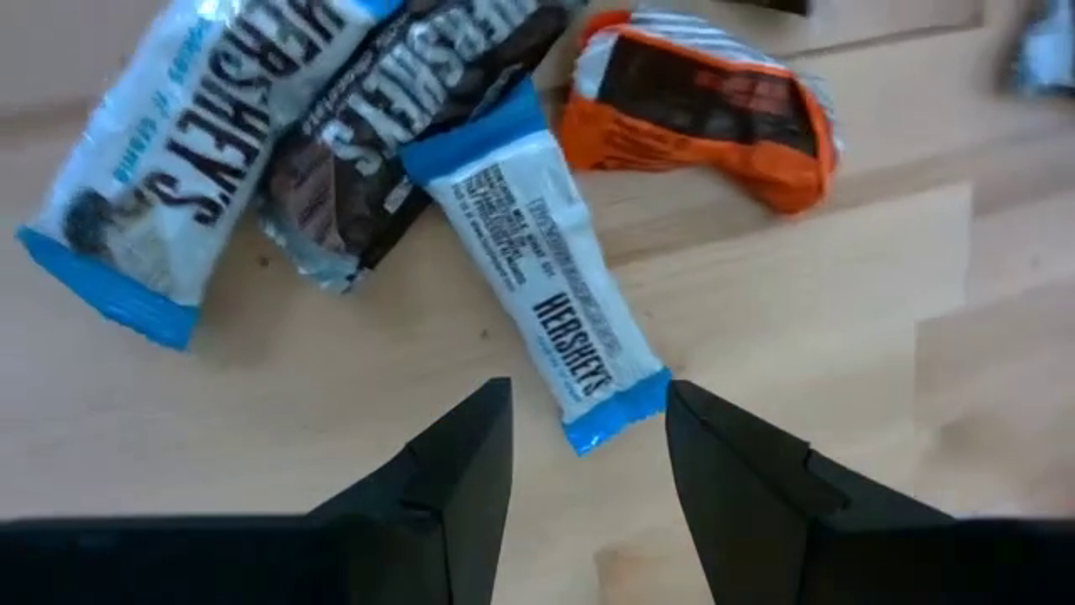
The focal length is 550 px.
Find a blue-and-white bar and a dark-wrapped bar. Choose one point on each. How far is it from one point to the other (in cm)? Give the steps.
Blue-and-white bar: pixel (536, 301), depth: about 12.8 cm
Dark-wrapped bar: pixel (403, 125), depth: about 11.1 cm
Gap in the image plane: about 4.5 cm
Depth gap = 12.8 - 11.1 = 1.7 cm
Straight-line distance = sqrt(gap in the image plane^2 + depth gap^2) = sqrt(4.5^2 + 1.7^2) = 4.8 cm
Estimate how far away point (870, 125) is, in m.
0.156
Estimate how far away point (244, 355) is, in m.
0.127
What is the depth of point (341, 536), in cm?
3.5
